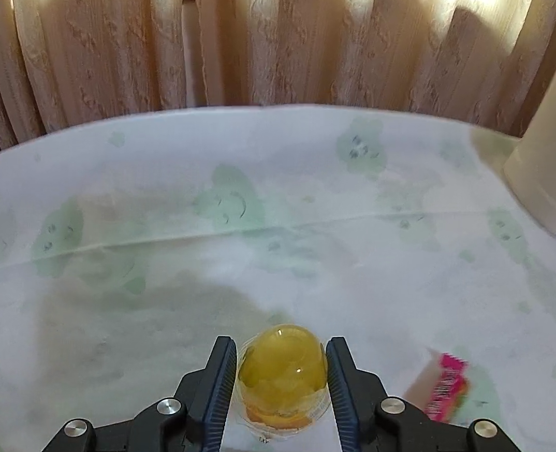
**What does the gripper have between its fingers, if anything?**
A rounded yellow jelly cup

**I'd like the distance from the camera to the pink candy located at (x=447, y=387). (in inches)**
5.0

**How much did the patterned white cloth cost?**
I can't tell what the cloth cost from a photo.

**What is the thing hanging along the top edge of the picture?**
It looks like a brown, pleated curtain or fabric skirt.

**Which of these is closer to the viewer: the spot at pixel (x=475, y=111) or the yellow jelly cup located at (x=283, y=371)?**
yellow jelly cup located at (x=283, y=371)

